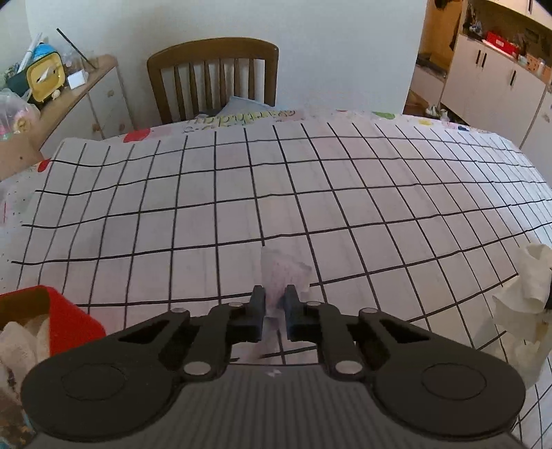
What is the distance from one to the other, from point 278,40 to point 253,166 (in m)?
0.820

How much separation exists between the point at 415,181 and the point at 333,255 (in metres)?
0.154

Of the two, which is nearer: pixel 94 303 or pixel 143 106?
pixel 94 303

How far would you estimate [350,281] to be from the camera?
0.192 metres

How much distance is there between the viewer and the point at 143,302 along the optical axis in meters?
0.176

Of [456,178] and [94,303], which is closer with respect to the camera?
[94,303]

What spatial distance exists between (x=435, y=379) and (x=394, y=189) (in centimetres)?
24.4

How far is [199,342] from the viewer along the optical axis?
0.232ft

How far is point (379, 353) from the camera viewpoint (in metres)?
0.066

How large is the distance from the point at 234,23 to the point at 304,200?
85.3 cm

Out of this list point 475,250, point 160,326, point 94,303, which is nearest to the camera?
point 160,326

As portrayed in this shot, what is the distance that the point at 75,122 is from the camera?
0.443 meters

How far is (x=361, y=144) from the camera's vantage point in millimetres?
306

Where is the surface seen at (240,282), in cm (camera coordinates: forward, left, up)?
(19.0, 2.5, -3.9)

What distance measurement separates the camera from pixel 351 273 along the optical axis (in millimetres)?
197

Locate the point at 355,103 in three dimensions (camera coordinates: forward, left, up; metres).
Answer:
(1.063, -0.384, 0.592)

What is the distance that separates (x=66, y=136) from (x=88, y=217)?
1.226ft

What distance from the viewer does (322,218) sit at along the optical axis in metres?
0.230

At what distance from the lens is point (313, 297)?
18.4 centimetres

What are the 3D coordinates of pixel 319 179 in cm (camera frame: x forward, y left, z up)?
(26.3, -4.8, 5.3)

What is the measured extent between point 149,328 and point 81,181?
0.927 feet

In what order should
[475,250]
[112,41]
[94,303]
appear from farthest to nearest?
[112,41] > [475,250] > [94,303]

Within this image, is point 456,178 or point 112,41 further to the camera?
point 112,41
